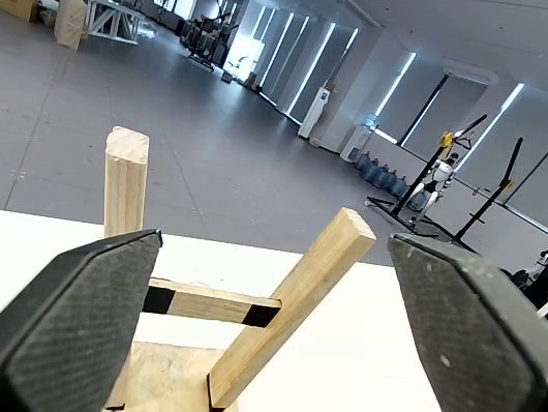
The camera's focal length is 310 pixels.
Could you tell me how far apart point x=77, y=341 and point x=431, y=277 really are in inches? Round it. Leave out the unit. Answer: 3
Could you tell me how far apart point x=214, y=307 and point x=75, y=292 really are in inches? Round it. Leave out the unit. Answer: 6
Could you tell me how far apart point x=181, y=368 and point x=11, y=301 really are in inches? Round it. Leave out the unit. Answer: 11
